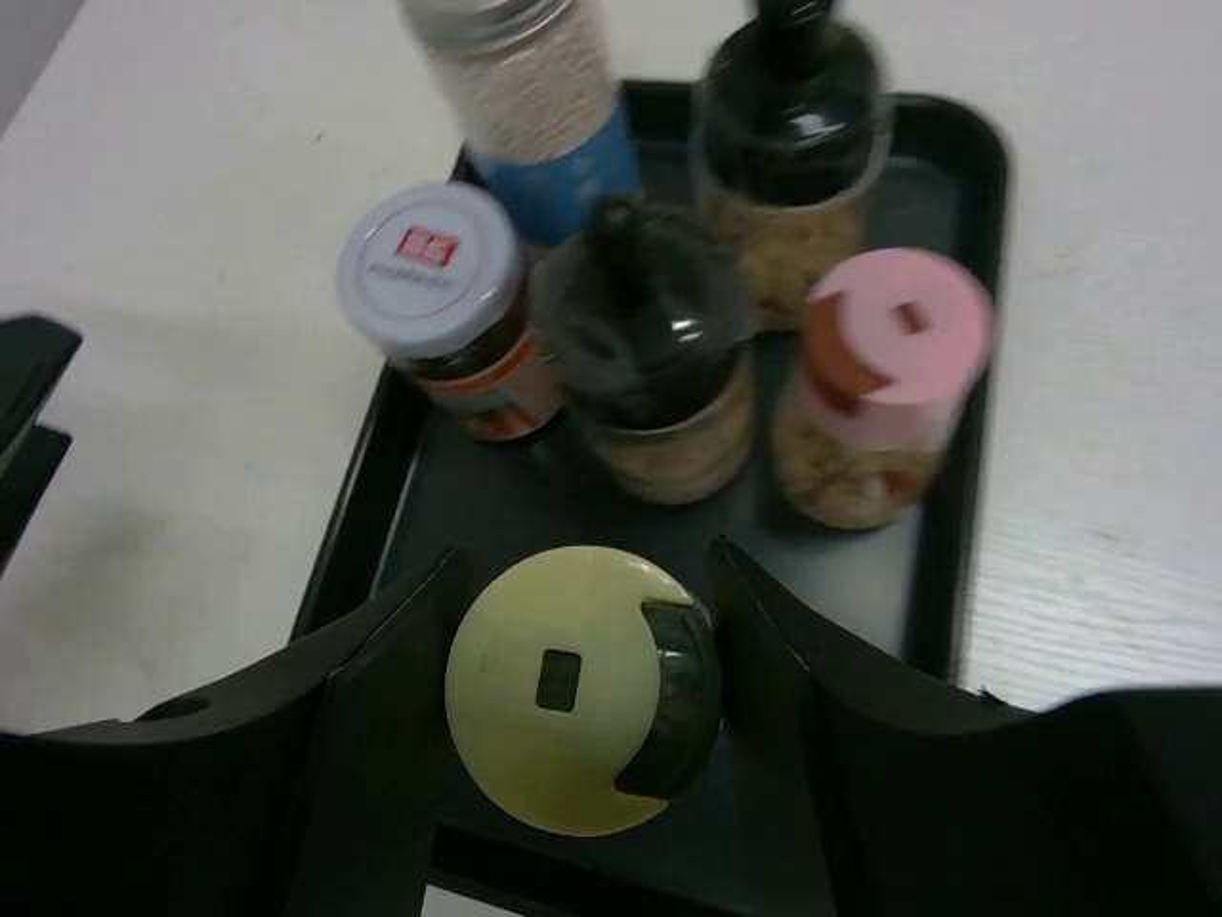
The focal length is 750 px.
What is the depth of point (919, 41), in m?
0.35
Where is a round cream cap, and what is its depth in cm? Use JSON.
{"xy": [564, 698], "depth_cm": 11.1}
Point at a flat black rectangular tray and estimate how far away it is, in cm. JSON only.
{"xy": [468, 507], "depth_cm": 31.8}
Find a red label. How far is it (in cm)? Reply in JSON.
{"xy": [426, 243], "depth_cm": 24.7}
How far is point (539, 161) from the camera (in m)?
0.26
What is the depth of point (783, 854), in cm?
8.0
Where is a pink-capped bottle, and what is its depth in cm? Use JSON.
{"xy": [888, 363], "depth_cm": 19.4}
